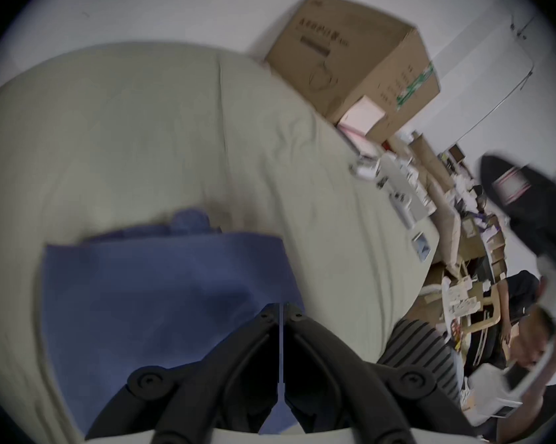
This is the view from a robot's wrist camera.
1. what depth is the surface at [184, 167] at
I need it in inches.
Around 8.3 inches
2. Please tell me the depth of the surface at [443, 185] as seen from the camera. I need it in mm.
Around 1075 millimeters
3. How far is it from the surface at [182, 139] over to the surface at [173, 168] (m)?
Around 0.060 meters
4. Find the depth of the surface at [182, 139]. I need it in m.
Around 0.232 meters
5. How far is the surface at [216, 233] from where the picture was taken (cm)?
Around 18.5 centimeters
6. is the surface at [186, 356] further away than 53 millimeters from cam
Yep
